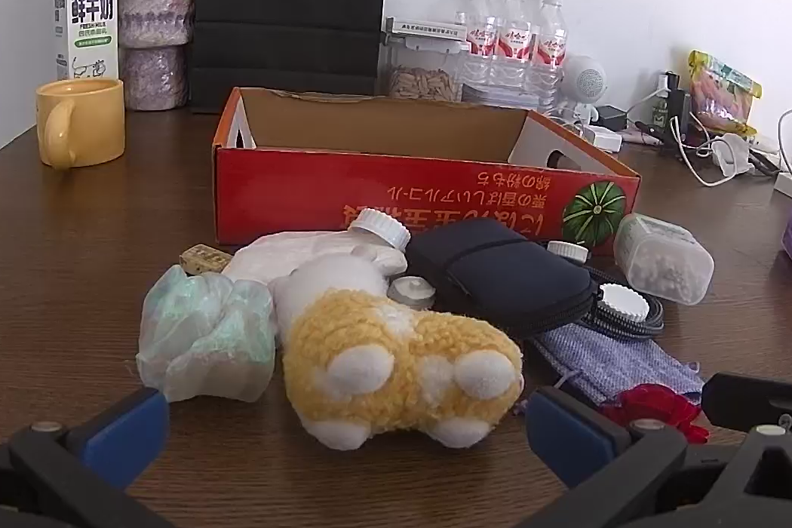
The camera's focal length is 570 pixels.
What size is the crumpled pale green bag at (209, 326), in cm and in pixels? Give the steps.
Physical span ≈ 5.6 cm
Edge pixels: (200, 396), (217, 273)
Apparent span = √((217 - 200)² + (396 - 273)²) = 124 px
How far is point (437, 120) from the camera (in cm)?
60.3
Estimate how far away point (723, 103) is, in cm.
91.0
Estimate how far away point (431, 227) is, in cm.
40.6
